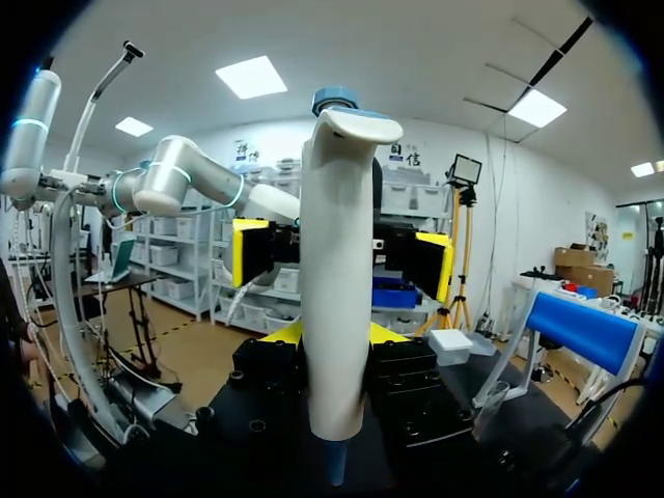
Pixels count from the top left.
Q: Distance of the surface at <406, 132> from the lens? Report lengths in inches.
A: ~90.9 inches
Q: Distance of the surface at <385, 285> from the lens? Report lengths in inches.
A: ~84.8 inches
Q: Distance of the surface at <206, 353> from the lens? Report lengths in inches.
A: ~59.0 inches
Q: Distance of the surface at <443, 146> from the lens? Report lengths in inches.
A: ~88.6 inches
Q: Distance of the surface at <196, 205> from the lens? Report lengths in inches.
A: ~86.1 inches
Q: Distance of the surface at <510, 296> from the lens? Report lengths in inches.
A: ~84.0 inches
